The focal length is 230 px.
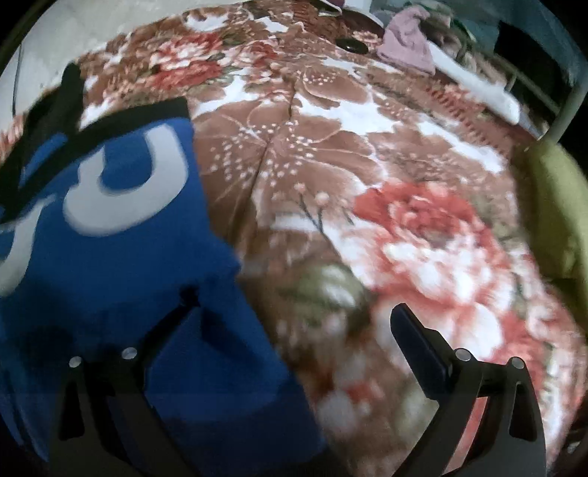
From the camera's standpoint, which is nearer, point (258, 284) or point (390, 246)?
point (258, 284)

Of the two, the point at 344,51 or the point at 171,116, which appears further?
the point at 344,51

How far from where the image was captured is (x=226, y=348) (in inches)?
3.89

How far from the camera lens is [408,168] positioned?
0.193 m

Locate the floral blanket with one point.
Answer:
[368, 184]

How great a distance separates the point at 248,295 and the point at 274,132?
0.506 ft

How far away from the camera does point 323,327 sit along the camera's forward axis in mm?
113

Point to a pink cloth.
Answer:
(409, 47)

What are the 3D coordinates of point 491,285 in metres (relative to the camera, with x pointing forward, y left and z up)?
(0.137, -0.167, -0.038)

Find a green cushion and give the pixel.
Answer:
[554, 210]

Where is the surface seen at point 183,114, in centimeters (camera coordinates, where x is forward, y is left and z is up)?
(19.5, 11.6, 13.1)

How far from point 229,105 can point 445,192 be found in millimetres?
247

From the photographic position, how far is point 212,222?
0.140 meters

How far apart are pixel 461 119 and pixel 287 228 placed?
17.12 inches

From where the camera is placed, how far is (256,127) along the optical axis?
0.205m

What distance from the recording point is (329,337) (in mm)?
111

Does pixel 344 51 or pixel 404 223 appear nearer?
pixel 404 223

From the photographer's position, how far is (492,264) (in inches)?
5.79

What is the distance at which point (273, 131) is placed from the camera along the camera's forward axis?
7.94 inches

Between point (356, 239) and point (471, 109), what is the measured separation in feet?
1.734
